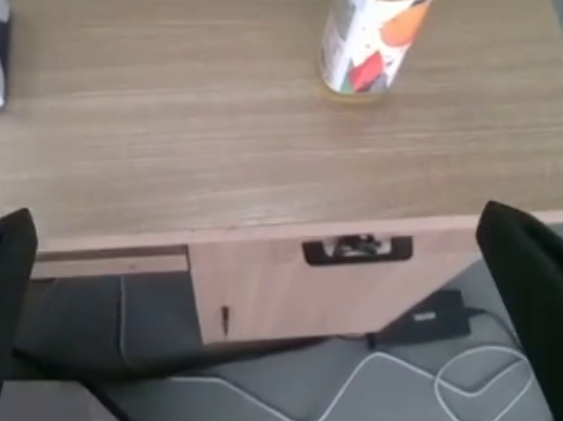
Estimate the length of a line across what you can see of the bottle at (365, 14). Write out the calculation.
True size ≈ 6.3 cm
Endpoints: (333, 6), (418, 29)
Apparent size = √((418 − 333)² + (29 − 6)²) = 88 px
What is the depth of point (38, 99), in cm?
49.8
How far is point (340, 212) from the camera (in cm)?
45.6
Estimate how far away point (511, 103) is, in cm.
49.2
